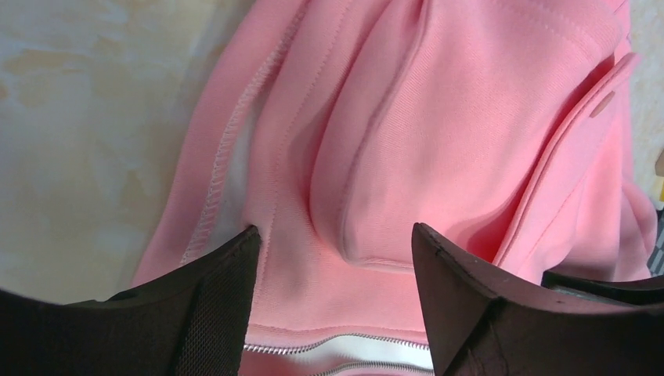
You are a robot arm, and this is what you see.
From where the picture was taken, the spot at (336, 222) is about 6.1 inches away.
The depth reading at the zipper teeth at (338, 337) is 8.0 inches.
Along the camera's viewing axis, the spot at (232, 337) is 4.2 inches out.
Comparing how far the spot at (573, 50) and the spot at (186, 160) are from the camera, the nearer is the spot at (186, 160).
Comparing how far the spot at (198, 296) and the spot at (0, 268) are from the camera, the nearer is the spot at (198, 296).
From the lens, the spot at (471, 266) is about 3.8 inches away.
